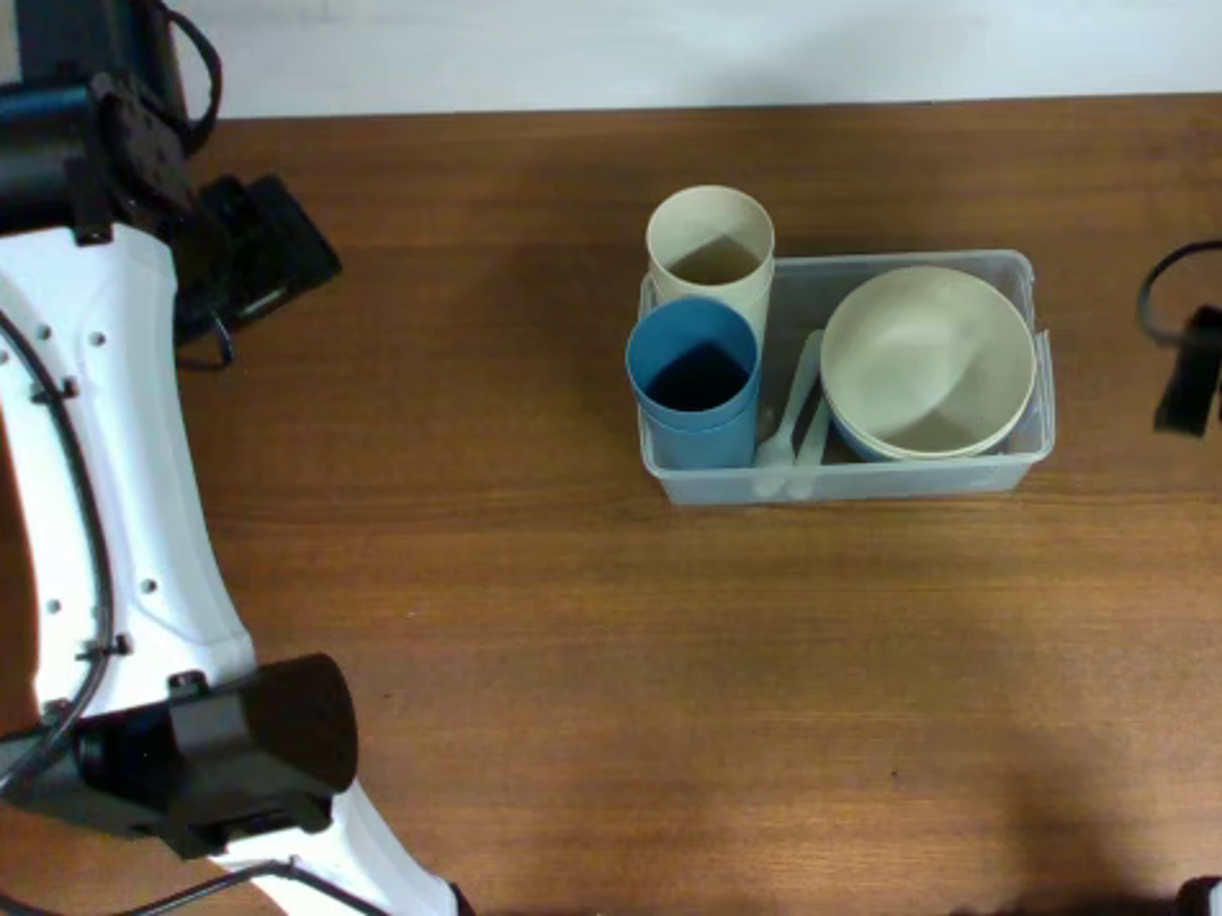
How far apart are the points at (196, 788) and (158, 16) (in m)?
0.343
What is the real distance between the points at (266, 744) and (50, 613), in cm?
9.0
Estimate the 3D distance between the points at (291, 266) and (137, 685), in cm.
26.9
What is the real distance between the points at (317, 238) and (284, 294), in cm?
3.8
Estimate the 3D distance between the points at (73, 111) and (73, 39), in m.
0.088
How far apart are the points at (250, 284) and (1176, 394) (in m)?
0.489
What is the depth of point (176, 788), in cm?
48.1
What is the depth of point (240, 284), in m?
0.614
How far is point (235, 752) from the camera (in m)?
0.429
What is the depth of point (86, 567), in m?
0.427
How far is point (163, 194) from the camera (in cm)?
47.5
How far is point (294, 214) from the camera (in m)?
0.646
